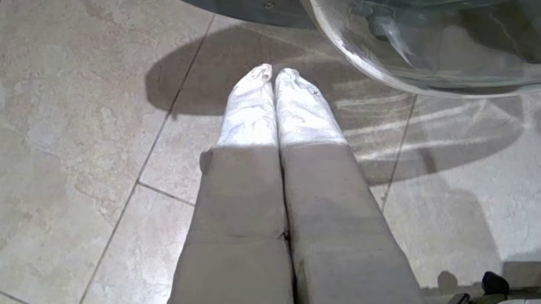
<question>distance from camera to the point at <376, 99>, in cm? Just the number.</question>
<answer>81.6</answer>
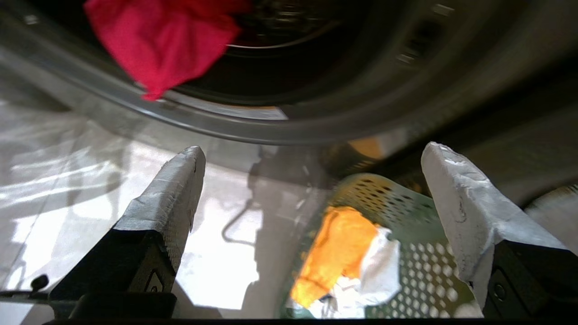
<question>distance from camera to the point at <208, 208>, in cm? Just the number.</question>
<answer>76.9</answer>
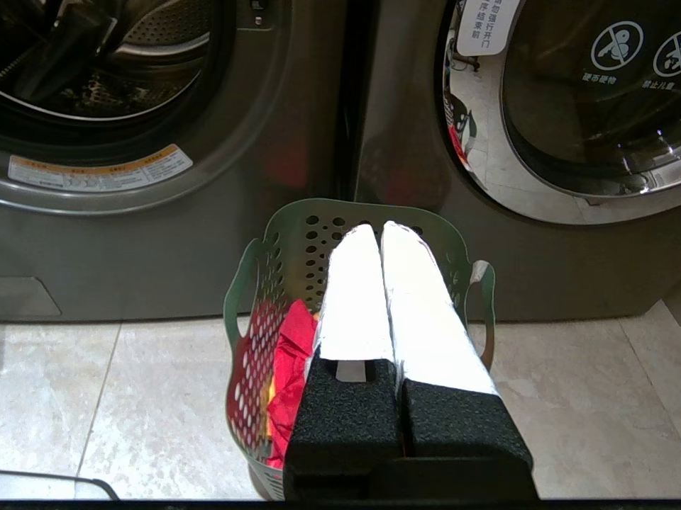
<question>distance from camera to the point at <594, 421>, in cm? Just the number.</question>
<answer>82.5</answer>
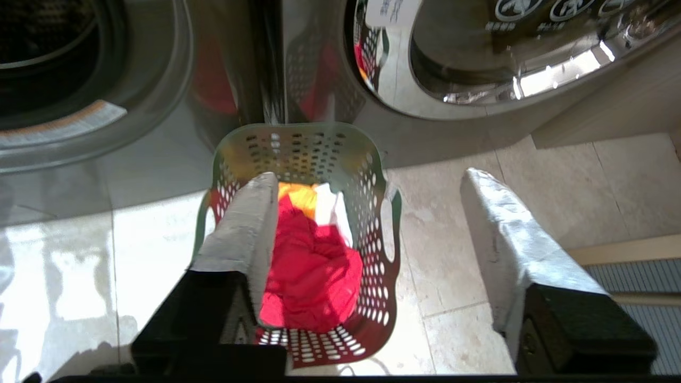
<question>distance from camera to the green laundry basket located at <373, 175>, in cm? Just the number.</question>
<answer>63.4</answer>
